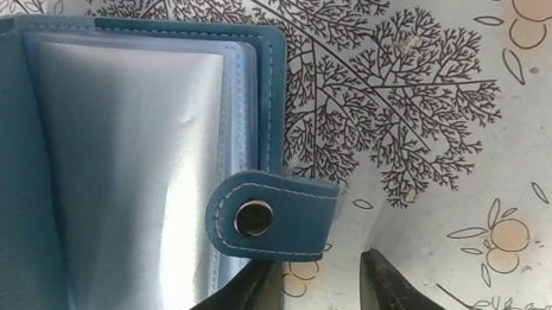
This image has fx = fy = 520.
- fingertips to the card holder at <89, 127> along approach axis (cm): 2.0
- the card holder at <89, 127> offset from gripper (L/R) (cm): 6.1 left
